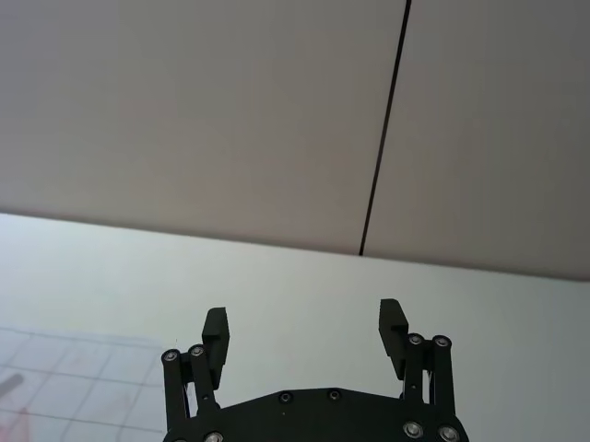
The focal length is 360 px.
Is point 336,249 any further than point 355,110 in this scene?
Yes

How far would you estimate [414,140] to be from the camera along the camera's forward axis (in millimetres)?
391

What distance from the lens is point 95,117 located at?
41.9 cm

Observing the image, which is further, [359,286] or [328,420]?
[359,286]

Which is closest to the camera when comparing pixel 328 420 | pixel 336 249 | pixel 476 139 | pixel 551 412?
pixel 328 420

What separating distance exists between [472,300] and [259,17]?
37.6 cm

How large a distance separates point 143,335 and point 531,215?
1.451 ft

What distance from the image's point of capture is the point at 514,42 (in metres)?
0.336

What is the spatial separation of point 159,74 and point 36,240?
26.7cm

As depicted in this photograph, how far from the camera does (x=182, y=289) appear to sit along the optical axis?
0.396m

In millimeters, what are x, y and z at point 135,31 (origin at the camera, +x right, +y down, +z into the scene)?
(-165, -194, 367)

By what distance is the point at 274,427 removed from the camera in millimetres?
103

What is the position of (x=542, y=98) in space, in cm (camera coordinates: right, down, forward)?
(24.4, -12.2, 35.6)

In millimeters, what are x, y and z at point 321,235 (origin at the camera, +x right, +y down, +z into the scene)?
(31, 18, 462)

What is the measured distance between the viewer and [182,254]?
0.440 metres

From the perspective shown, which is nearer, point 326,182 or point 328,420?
point 328,420

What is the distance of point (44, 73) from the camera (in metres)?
0.400

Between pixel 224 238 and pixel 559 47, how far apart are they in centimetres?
41.4

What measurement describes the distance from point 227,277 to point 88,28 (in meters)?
0.301

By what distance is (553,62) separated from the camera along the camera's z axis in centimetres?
34.0

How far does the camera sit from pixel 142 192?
0.463 m

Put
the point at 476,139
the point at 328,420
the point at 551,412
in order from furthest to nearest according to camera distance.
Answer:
the point at 476,139 → the point at 551,412 → the point at 328,420

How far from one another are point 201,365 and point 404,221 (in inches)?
13.63
